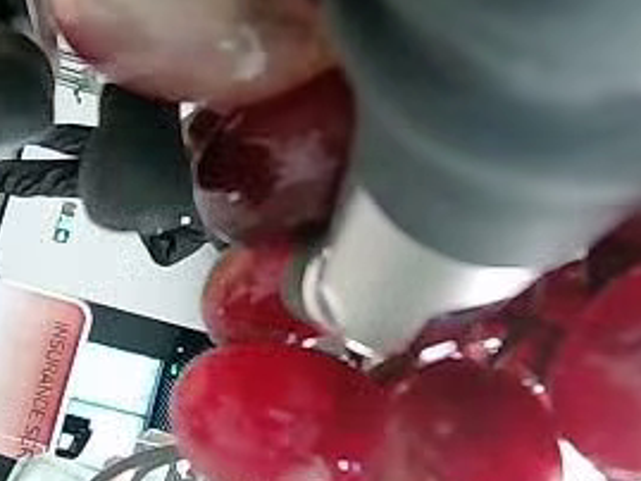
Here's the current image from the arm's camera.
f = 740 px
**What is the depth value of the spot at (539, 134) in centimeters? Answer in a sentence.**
The estimated depth of the spot at (539, 134) from the camera is 6.1 centimetres.

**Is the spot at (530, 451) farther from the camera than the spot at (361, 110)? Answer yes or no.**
yes

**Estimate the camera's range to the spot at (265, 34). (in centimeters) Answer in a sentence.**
From where the picture was taken, the spot at (265, 34) is about 8.9 centimetres away.

